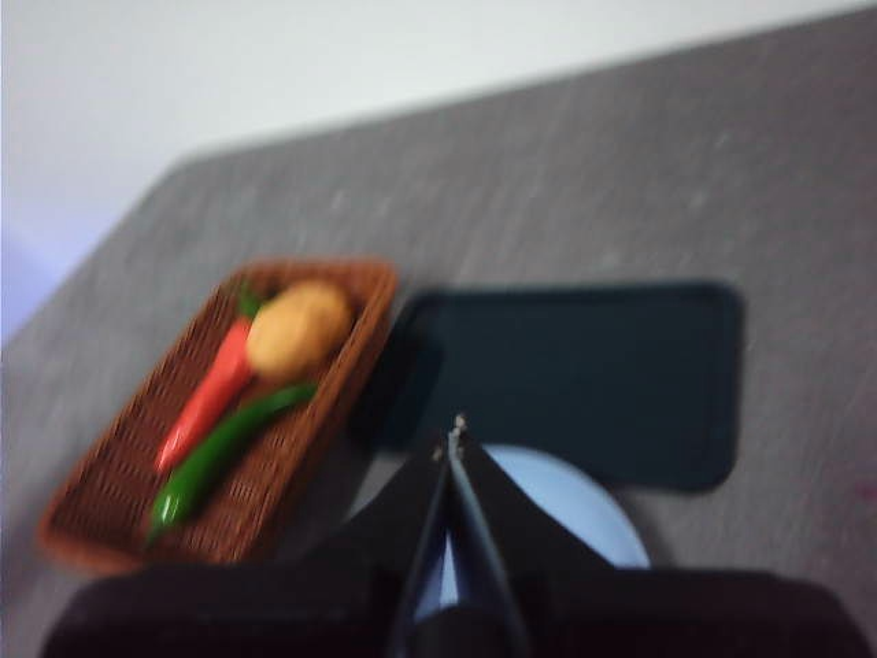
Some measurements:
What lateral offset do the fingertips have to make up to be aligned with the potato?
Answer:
Left by 11.8 cm.
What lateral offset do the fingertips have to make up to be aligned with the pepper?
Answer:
Left by 16.8 cm.
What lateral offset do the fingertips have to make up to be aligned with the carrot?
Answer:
Left by 19.8 cm.
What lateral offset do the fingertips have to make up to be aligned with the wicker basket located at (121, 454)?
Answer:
Left by 25.5 cm.
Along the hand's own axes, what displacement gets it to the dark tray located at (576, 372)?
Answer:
Right by 9.0 cm, down by 11.4 cm, forward by 27.6 cm.
